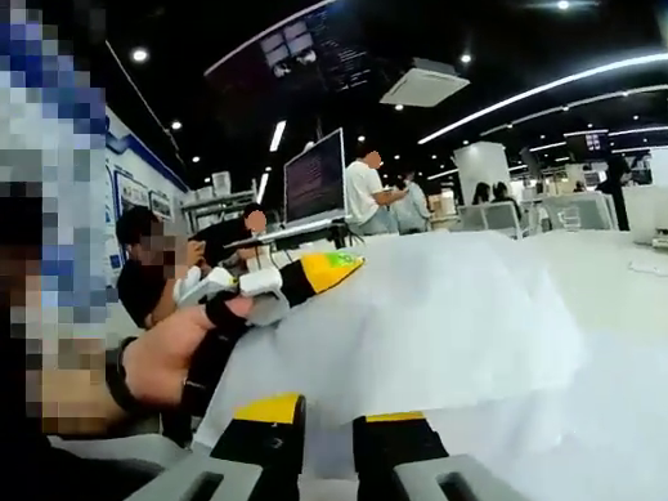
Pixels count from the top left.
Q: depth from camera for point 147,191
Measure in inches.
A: 110.1 in
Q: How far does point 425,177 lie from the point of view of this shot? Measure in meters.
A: 5.105 m
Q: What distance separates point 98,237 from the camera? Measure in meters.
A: 1.560 m
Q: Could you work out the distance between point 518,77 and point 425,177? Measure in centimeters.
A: 281.4 cm
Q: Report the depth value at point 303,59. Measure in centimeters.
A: 67.5 cm
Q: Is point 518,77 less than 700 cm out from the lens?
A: Yes
